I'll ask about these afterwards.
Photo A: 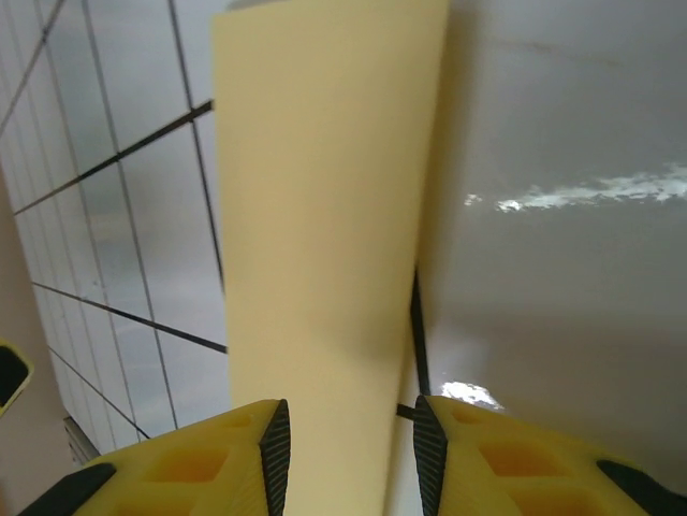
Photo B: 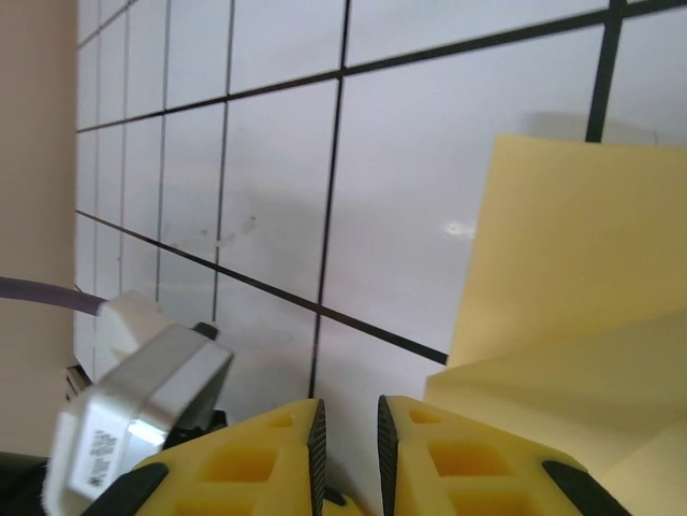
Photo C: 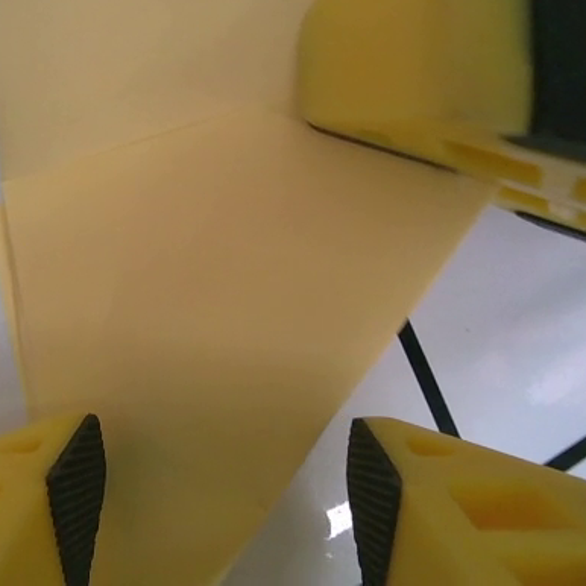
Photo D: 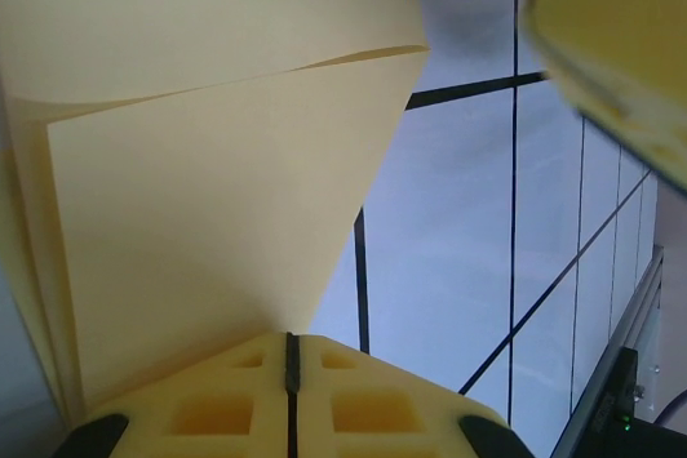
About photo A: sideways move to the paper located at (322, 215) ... 0.8 cm left
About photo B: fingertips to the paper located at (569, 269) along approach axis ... 3.1 cm
